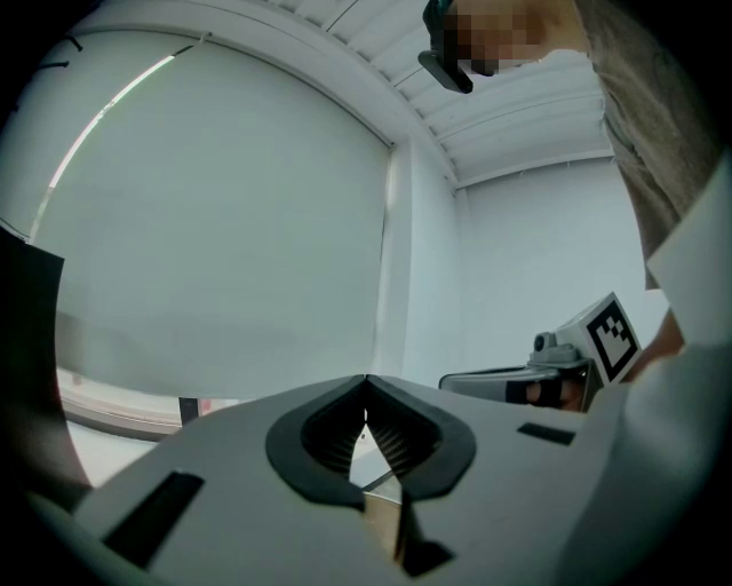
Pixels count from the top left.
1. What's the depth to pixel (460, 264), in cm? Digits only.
163.1
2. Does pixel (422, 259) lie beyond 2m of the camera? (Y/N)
N.
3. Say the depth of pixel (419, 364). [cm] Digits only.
97.1
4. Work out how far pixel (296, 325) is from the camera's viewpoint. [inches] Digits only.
27.5
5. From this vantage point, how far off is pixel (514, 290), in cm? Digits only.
130.5
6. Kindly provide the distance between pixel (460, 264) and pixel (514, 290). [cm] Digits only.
57.7
